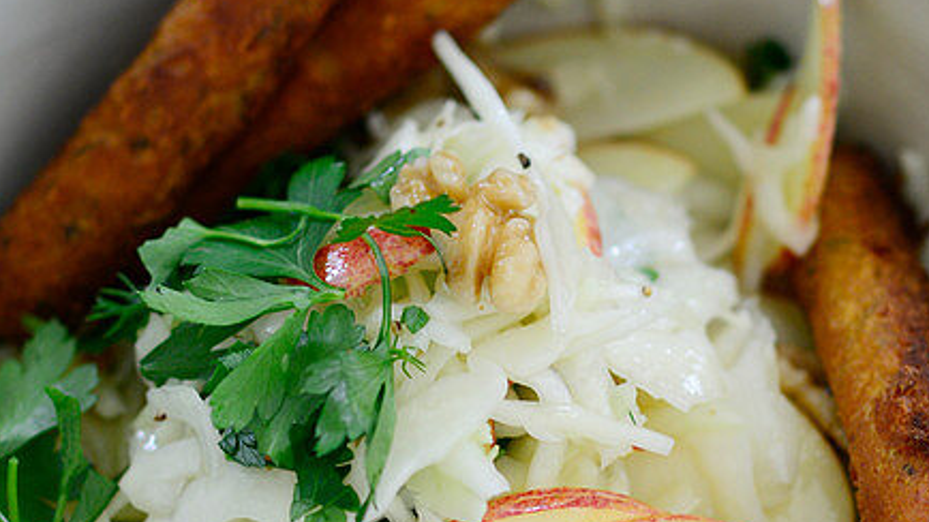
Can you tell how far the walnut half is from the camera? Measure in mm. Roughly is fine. 424
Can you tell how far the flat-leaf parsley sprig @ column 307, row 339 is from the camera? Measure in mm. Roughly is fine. 415
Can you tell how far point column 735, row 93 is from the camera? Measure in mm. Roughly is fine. 496
